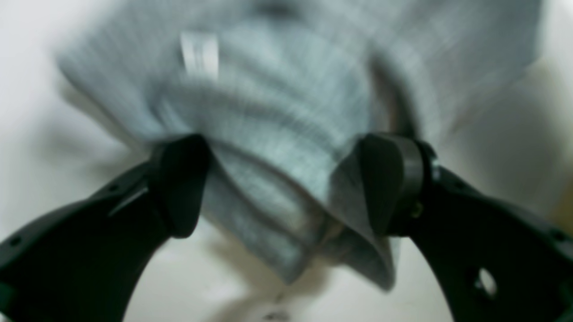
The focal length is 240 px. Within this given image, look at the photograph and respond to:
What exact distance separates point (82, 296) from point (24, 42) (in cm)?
14.5

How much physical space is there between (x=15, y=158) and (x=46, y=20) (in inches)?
2.93

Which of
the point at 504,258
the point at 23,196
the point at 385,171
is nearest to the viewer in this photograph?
the point at 504,258

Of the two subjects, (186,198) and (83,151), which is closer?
(186,198)

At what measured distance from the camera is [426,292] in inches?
6.38

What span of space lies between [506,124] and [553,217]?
0.262 ft

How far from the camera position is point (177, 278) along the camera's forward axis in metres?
0.144

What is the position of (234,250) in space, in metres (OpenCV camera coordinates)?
(-0.034, 0.052, 0.145)

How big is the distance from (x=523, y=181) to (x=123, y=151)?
260mm

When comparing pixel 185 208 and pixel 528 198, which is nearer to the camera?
pixel 185 208

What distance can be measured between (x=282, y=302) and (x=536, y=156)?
20.4 cm

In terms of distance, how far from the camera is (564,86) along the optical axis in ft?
0.555

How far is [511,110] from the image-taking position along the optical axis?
168mm

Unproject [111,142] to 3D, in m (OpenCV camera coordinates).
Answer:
(-0.095, -0.011, 0.128)

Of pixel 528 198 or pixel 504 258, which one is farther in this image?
pixel 528 198

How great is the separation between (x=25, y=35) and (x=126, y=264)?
14.1 cm

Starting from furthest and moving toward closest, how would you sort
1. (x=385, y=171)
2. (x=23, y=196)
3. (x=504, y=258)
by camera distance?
(x=23, y=196), (x=385, y=171), (x=504, y=258)

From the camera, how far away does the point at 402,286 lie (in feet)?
0.525

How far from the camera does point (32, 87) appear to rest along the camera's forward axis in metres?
0.123

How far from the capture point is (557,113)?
17.0 centimetres

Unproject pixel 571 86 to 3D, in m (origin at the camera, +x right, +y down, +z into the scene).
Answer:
(0.201, -0.055, 0.169)

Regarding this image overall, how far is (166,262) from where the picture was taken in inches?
5.63

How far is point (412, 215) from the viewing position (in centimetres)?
7.7
